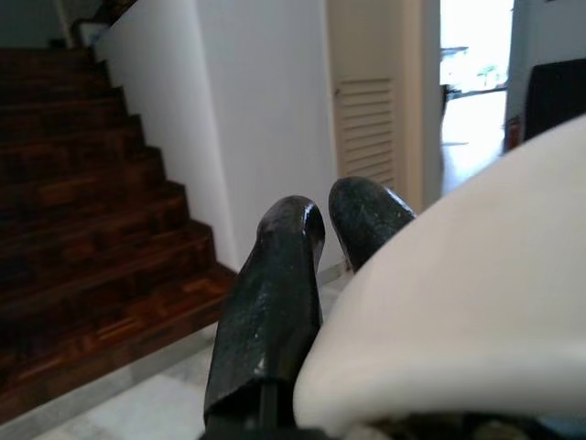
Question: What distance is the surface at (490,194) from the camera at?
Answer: Roughly 7.4 cm.

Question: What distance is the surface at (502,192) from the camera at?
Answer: Roughly 7.3 cm.

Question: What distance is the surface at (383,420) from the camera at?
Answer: Roughly 7.1 cm.

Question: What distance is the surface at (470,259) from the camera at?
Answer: Roughly 6.8 cm.

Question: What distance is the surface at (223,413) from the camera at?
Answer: Roughly 9.7 cm.

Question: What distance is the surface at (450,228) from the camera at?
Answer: Roughly 7.5 cm.

